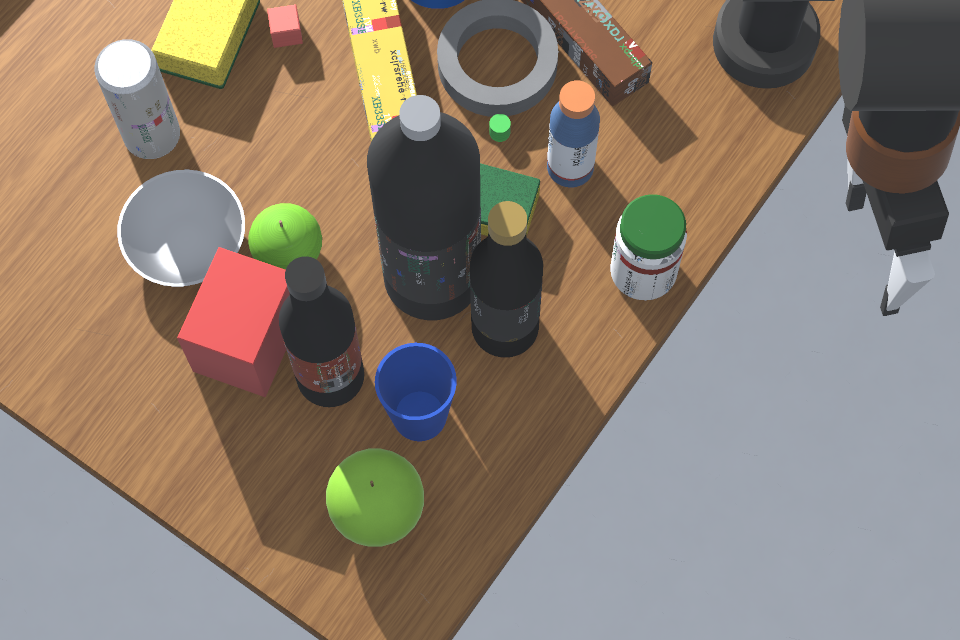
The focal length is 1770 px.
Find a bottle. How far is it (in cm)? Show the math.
Position in the image: (506, 284)
Edge pixels: (470, 279), (542, 279)
Apparent size = 542 − 470 = 72 px
Real size ≈ 5.8 cm
Depth = focal length × real size ÷ apparent size = 1770 × 5.8 ÷ 72 = 142.6 cm
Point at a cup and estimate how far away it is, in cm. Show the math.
Position in the image: (416, 389)
Edge pixels: (396, 348), (442, 428)
Apparent size = √((442 − 396)² + (428 − 348)²) = 92 px
Real size ≈ 8.0 cm
Depth = focal length × real size ÷ apparent size = 1770 × 8.0 ÷ 92 = 153.9 cm
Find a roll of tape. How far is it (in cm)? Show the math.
Position in the image: (494, 19)
Edge pixels: (437, 58), (557, 58)
Apparent size = 557 − 437 = 120 px
Real size ≈ 11.1 cm
Depth = focal length × real size ÷ apparent size = 1770 × 11.1 ÷ 120 = 163.7 cm
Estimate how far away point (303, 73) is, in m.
1.660
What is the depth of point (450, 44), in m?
1.643
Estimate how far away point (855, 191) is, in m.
1.196
